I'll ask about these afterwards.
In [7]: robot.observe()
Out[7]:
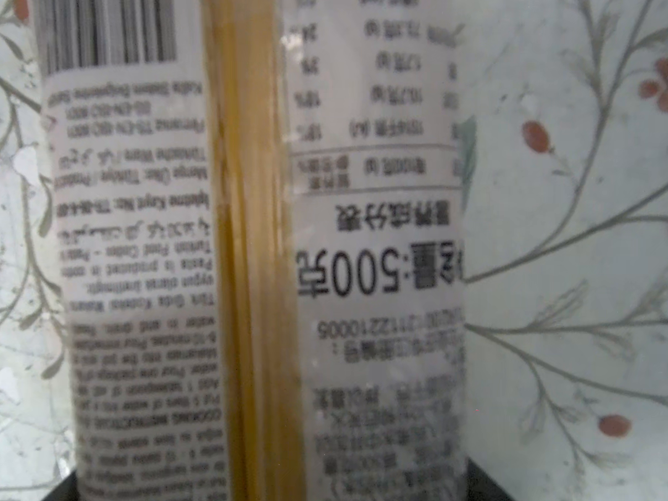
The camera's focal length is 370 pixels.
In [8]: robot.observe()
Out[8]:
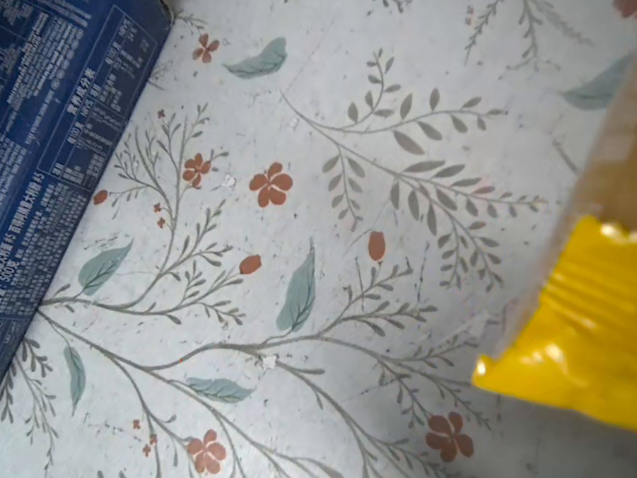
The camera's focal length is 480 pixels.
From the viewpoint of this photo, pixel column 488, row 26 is 17 centimetres away.
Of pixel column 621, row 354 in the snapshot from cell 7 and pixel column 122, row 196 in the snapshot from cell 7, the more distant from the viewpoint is pixel column 621, row 354 in the snapshot from cell 7.
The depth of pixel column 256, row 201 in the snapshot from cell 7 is 7 centimetres.
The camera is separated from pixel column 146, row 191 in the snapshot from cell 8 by 21 centimetres.
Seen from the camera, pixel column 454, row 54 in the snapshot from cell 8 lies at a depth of 17 centimetres.
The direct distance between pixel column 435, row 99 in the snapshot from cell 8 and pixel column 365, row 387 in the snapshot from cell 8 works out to 9 centimetres.
